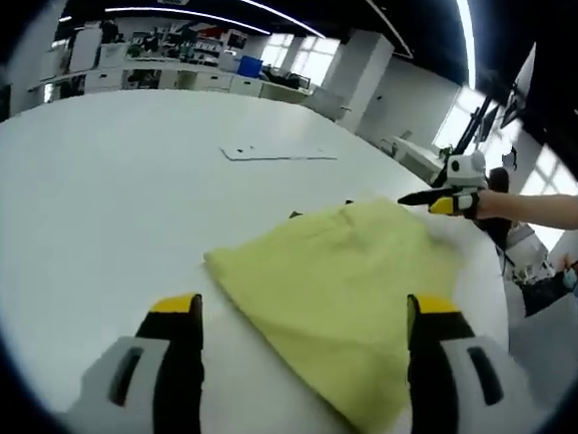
what depth is point x=290, y=188 at
0.307 meters.

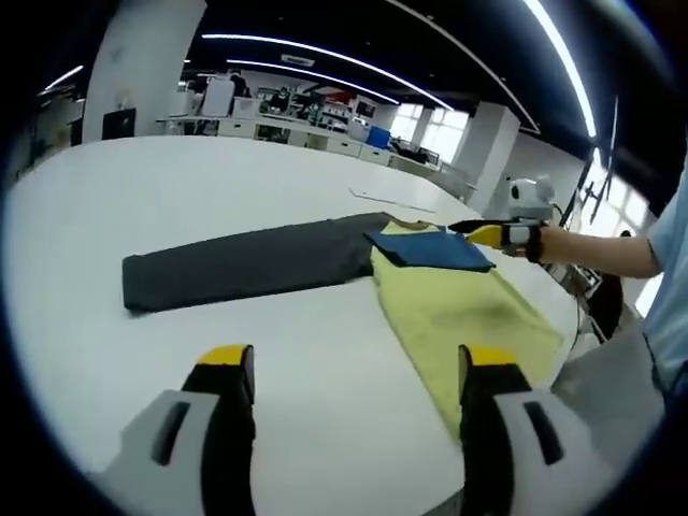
what depth is point x=249, y=264 at
0.233 meters.

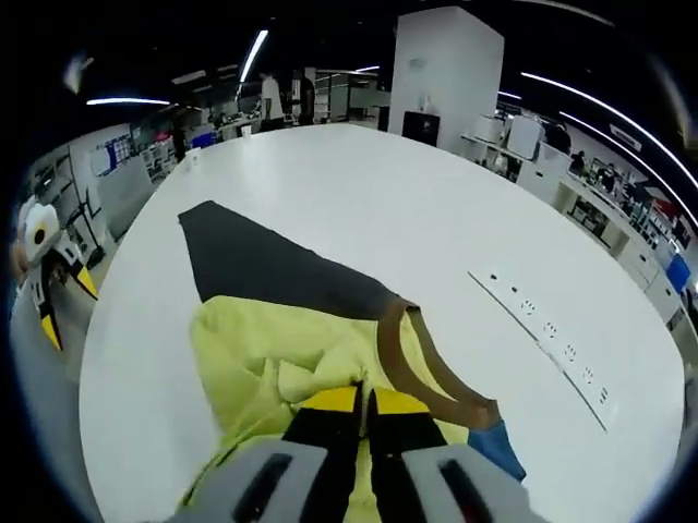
what depth is point x=390, y=369 at
0.160 meters.

